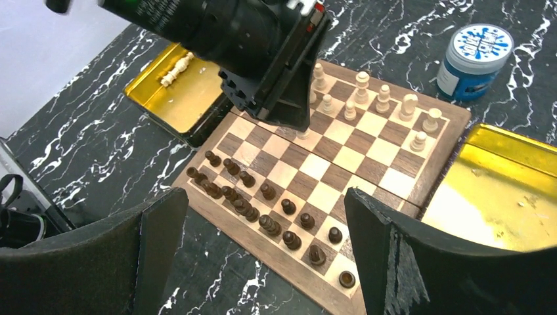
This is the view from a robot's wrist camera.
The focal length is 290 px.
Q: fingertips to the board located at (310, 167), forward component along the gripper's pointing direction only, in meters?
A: 0.140 m
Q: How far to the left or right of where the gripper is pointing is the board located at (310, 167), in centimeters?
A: right by 4.9 cm
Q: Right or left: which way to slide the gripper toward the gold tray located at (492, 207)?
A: right
